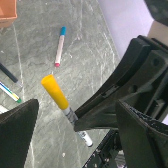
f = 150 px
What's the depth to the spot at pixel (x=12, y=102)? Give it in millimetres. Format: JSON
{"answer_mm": 301}
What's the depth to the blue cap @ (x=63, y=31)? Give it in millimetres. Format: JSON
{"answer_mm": 422}
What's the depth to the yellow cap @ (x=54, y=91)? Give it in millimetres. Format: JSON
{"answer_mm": 135}
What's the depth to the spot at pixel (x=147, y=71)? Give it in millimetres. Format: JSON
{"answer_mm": 146}
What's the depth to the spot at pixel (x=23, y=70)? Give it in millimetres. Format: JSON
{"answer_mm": 329}
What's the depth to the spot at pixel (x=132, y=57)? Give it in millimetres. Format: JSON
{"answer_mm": 164}
